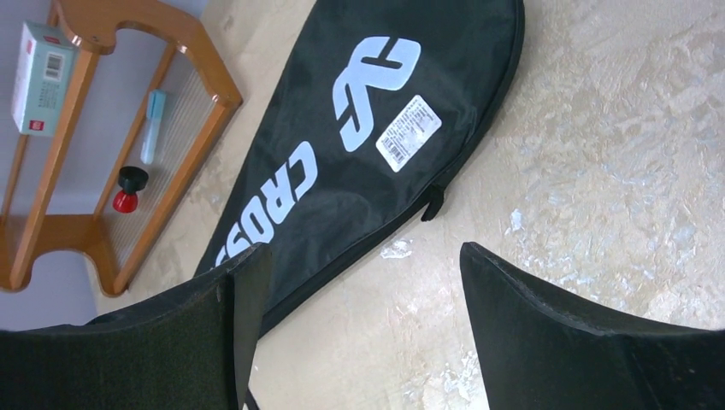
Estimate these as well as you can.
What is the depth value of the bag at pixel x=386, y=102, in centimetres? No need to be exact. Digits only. 32
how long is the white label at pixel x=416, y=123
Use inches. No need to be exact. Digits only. 2
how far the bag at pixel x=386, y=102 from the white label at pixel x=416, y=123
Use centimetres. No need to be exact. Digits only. 4
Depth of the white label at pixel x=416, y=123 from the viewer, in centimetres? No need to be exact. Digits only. 30
